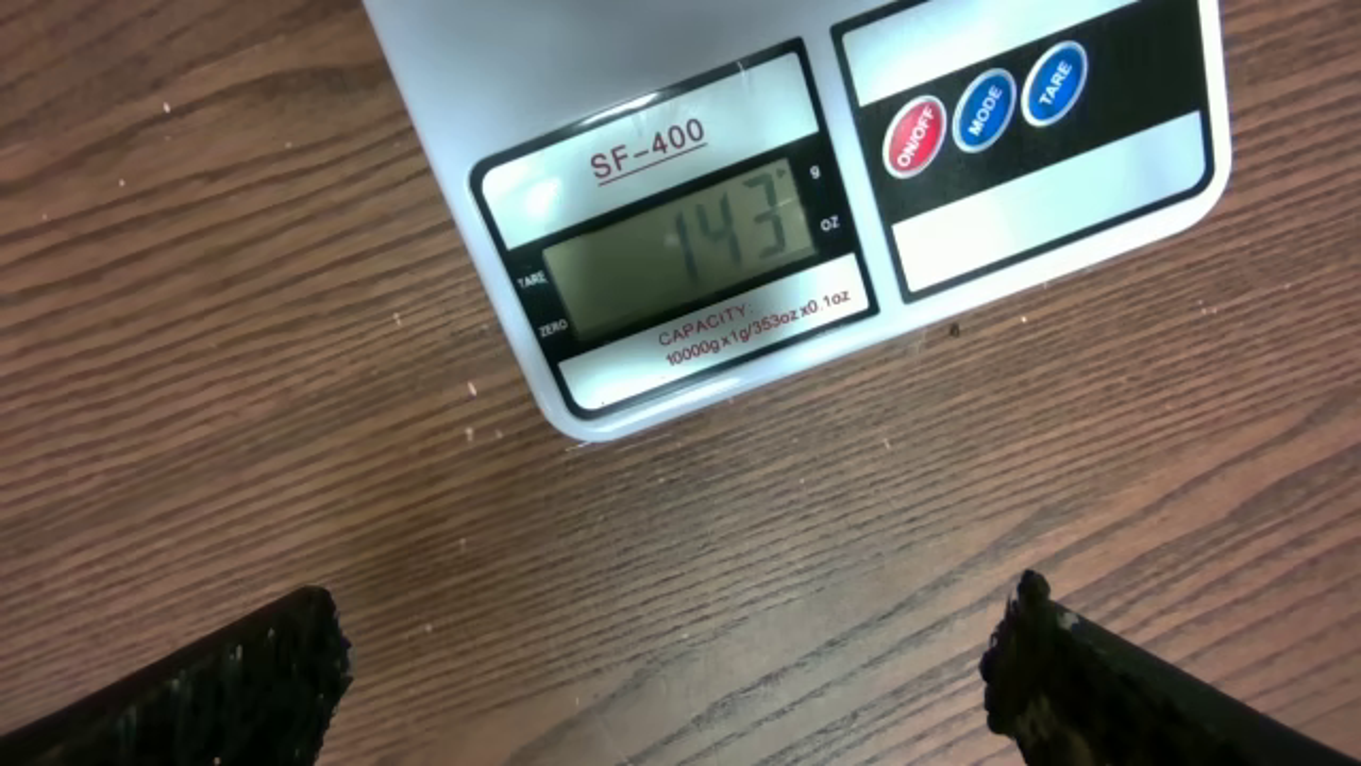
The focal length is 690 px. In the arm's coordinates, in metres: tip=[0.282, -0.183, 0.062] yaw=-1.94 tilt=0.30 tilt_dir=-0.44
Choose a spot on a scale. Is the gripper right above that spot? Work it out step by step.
Scale: at (758, 179)
Spot straight below the gripper: (673, 481)
Gap right in the image ~ 0.016 m
Gap up in the image ~ 0.067 m
Image right, in the arm's axes = (cos(yaw), sin(yaw)) = (cos(-1.94), sin(-1.94)) = (-0.361, -0.933)
Image up, in the arm's axes = (-sin(yaw), cos(yaw)) = (0.933, -0.361)
Move = gap right * image right + gap up * image up = 0.016 * (-0.361, -0.933) + 0.067 * (0.933, -0.361) = (0.057, -0.039) m
New position = tip + move = (0.282, -0.183) + (0.057, -0.039) = (0.339, -0.222) m
Length of the move = sqrt(0.057**2 + (-0.039)**2) = 0.069 m
Lined up (within 0.02 m)? 0.069 >= 0.02, so no
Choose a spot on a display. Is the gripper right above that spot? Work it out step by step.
Display: at (634, 269)
Spot straight below the gripper: (673, 481)
Gap right in the image ~ -0.008 m
Gap up in the image ~ 0.049 m
Image right, in the arm's axes = (cos(yaw), sin(yaw)) = (cos(-1.94), sin(-1.94)) = (-0.361, -0.933)
Image up, in the arm's axes = (-sin(yaw), cos(yaw)) = (0.933, -0.361)
Move = gap right * image right + gap up * image up = -0.008 * (-0.361, -0.933) + 0.049 * (0.933, -0.361) = (0.049, -0.010) m
New position = tip + move = (0.282, -0.183) + (0.049, -0.010) = (0.331, -0.193) m
Length of the move = sqrt(0.049**2 + (-0.010)**2) = 0.050 m
Lined up (within 0.02 m)? 0.050 >= 0.02, so no
